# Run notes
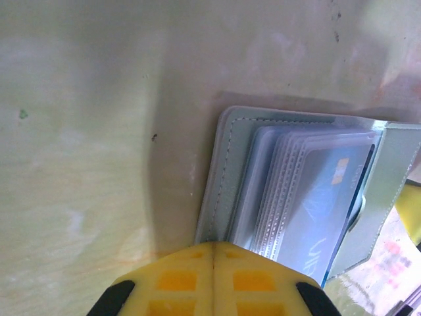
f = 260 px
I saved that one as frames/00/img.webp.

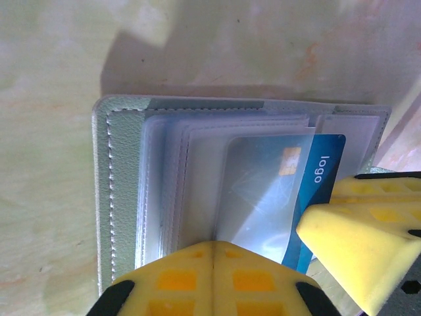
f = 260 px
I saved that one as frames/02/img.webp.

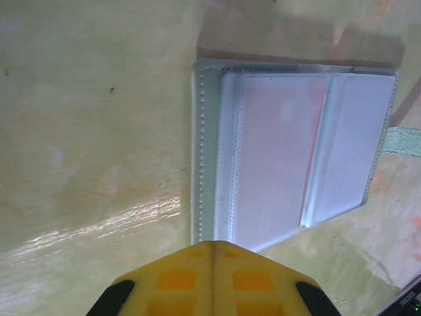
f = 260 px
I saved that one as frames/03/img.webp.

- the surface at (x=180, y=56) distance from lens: 97 mm
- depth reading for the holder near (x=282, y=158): 131 mm
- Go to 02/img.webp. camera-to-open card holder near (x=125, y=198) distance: 72 mm
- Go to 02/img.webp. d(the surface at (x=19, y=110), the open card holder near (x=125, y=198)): 33 mm
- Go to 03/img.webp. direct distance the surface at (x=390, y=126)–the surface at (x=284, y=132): 132 mm
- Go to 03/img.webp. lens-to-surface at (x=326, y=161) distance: 154 mm
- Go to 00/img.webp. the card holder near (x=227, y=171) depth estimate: 84 mm
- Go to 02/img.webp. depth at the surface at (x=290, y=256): 128 mm
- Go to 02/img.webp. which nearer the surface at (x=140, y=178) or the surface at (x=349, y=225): The surface at (x=140, y=178)
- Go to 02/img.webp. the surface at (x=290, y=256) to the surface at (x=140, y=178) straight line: 93 mm
